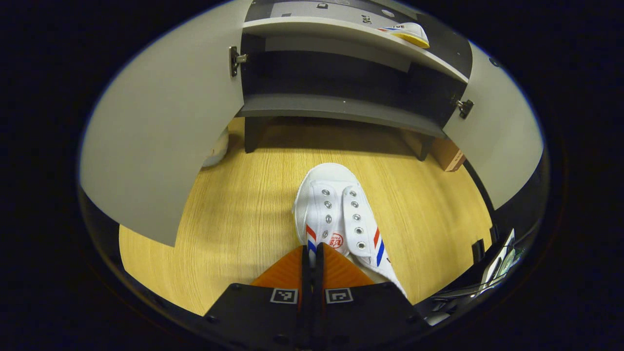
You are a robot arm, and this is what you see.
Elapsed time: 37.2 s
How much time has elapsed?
The elapsed time is 37.2 seconds.

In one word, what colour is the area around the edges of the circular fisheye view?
Black

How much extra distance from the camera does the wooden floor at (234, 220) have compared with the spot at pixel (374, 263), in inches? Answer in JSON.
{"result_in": 4.8}

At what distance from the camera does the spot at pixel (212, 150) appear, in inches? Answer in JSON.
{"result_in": 10.6}

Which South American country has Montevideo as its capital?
Uruguay

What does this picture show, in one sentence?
A gripper with orange fingers is at a white shoe with red and blue stripes, in front of an open dark cabinet with pale doors.

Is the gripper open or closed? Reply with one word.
Closed

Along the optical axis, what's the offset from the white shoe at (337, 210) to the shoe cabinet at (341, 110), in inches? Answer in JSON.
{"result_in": 3.5}

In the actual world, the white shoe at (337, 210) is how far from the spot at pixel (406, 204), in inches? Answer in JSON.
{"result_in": 8.7}

